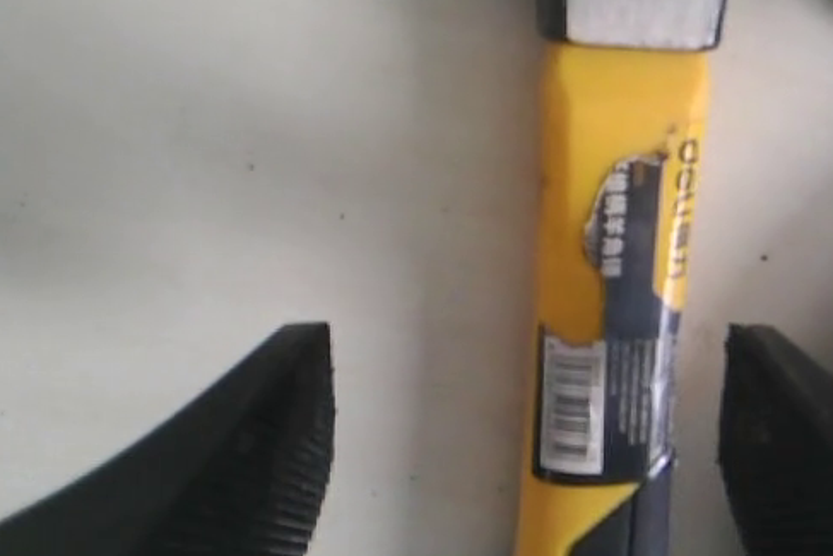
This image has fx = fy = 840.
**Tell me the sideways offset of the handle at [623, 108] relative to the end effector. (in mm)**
right by 12 millimetres

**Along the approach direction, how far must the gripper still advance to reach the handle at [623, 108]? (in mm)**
approx. 15 millimetres

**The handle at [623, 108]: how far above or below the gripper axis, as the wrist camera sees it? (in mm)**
up by 36 millimetres

